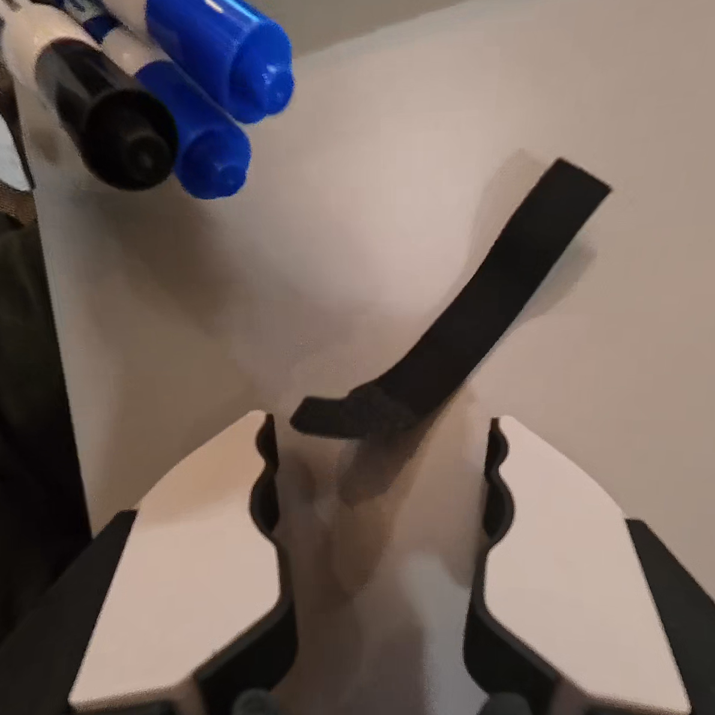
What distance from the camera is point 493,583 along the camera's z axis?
0.071 metres

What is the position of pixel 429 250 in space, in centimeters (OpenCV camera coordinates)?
(2.7, -3.7, 18.4)

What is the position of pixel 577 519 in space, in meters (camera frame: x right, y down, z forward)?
(0.042, 0.031, 0.085)

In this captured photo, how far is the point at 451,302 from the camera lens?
6.83 inches

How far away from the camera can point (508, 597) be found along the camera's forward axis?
0.069 m

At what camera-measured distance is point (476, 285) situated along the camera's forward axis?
174mm

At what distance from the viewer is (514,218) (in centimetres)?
18.0

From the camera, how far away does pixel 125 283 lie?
196 millimetres

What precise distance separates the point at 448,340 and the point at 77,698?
0.139m

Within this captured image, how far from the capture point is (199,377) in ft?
0.582

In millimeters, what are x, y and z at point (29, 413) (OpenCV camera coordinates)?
(-172, 32, 265)

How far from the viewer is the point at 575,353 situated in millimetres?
162

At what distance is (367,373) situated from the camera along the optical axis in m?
0.170
